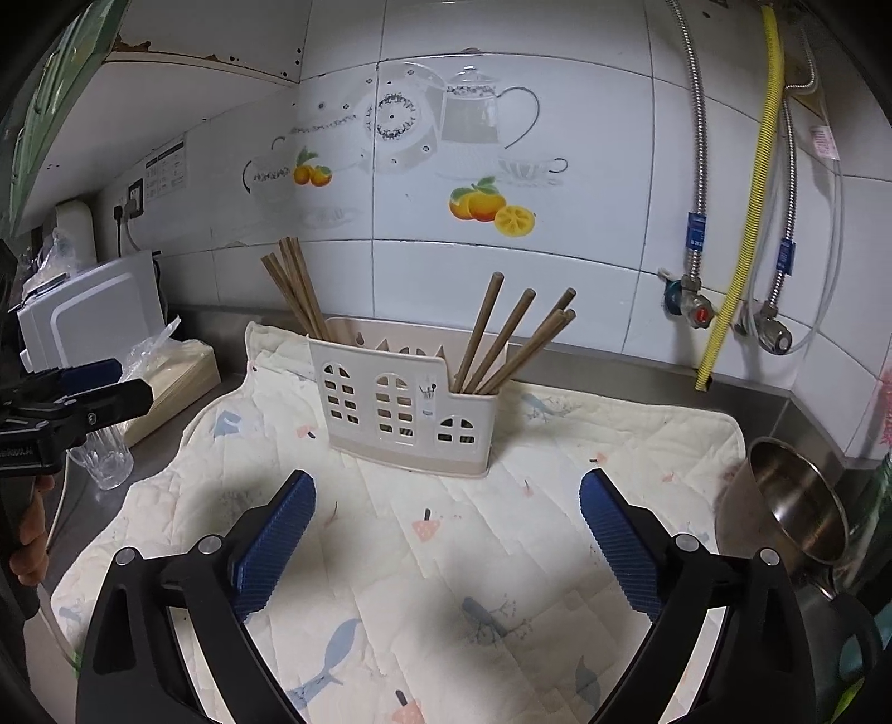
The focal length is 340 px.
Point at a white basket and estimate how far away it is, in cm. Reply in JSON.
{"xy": [391, 408], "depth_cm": 33.2}
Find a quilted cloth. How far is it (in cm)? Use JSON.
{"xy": [432, 599], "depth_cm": 23.5}
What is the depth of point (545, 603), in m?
0.229
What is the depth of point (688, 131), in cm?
23.9
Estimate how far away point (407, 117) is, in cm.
32.0
